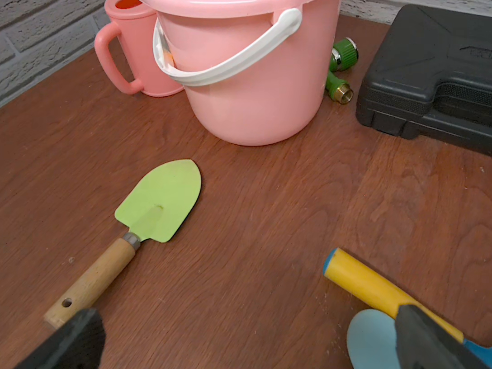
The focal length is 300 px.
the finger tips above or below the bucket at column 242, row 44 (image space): Below
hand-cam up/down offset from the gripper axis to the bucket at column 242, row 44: Up 51 mm
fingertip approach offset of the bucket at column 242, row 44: 198 mm
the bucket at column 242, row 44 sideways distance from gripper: Left 10 mm
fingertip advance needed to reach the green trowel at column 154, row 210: 206 mm
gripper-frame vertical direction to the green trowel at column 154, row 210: Down
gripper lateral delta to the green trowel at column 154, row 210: Left 108 mm
